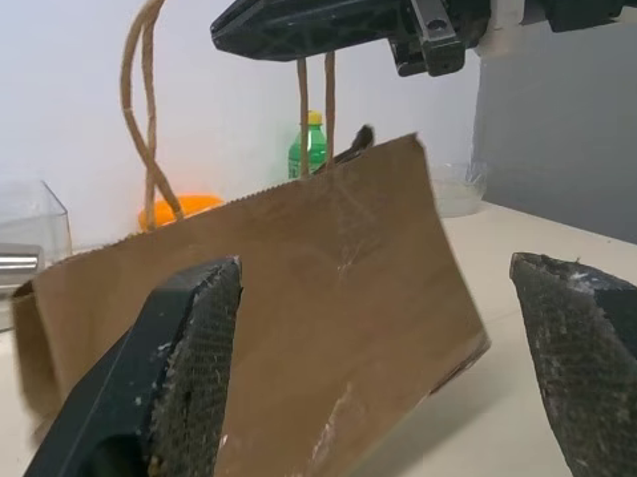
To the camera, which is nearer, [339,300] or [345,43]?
[345,43]

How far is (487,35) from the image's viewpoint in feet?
0.644

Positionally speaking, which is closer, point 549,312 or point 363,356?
point 549,312

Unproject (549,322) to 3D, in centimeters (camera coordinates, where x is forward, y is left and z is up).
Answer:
(8.6, -3.9, -1.4)

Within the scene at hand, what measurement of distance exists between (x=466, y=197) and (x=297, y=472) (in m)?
0.630

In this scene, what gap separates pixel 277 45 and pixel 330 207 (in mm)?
82

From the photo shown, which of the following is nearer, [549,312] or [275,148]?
[549,312]

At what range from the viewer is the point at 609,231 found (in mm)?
800

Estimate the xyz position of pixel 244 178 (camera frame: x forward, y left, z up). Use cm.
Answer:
(74.1, 10.4, 8.5)

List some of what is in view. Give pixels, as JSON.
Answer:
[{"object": "handle", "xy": [145, 64]}]

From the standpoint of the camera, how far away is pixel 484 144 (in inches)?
36.84

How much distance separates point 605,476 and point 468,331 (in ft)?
0.757

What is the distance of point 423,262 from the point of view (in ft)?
0.928

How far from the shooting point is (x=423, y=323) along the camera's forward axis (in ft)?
0.917

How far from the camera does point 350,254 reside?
0.257m

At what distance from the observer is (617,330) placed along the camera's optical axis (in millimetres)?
67

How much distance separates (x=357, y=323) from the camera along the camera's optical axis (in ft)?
0.847
